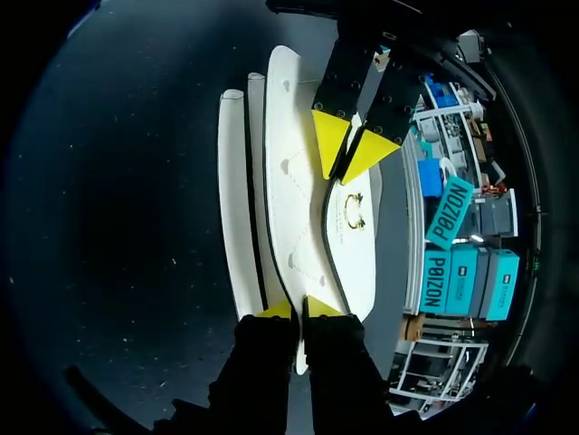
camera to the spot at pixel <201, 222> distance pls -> That's 10.4 centimetres.
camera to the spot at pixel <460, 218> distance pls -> That's 66.3 centimetres.
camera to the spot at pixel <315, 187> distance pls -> That's 11.4 centimetres.
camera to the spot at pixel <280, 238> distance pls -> That's 9.4 centimetres.
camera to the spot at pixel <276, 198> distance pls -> That's 9.3 centimetres.
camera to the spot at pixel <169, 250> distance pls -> That's 8.9 centimetres.
